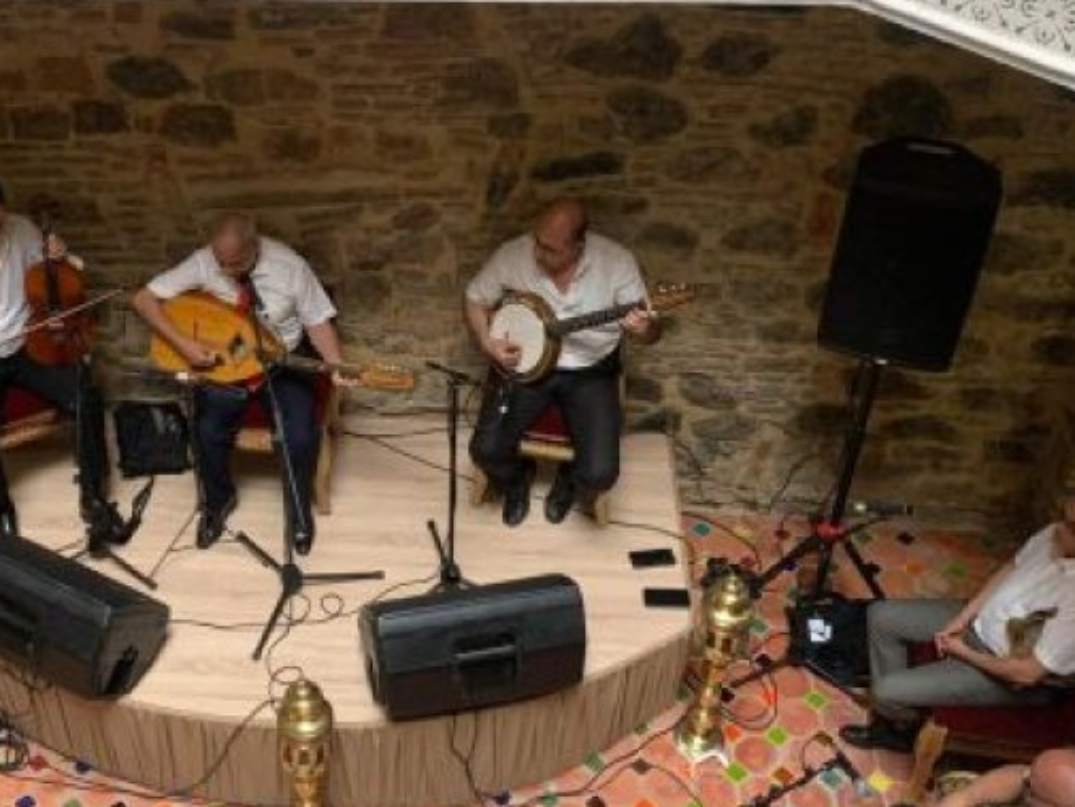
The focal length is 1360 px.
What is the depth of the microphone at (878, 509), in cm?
560.0
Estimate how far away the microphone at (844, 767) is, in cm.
489.1
